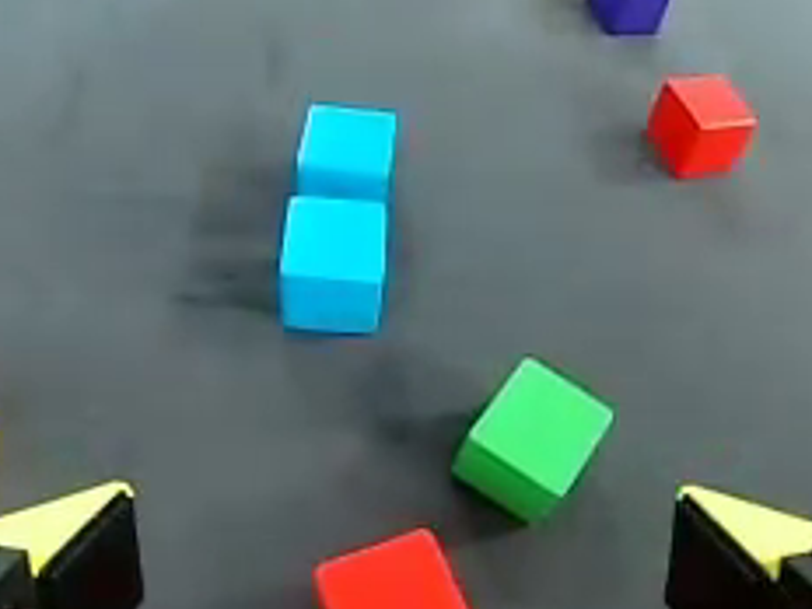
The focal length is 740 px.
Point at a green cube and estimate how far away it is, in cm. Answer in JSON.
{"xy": [544, 425], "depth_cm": 18.6}
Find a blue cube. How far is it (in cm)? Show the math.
Location: (334, 239)
Endpoints: (328, 329), (337, 200)
Apparent size = √((337 - 328)² + (329 - 200)²) = 129 px
True size ≈ 4.0 cm
Distance = focal length × true size / apparent size = 740 × 4.0 / 129 = 22.9 cm
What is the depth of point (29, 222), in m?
0.24
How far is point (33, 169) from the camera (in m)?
0.26
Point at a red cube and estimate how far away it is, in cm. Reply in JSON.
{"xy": [393, 607], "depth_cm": 15.3}
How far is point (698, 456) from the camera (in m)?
0.21
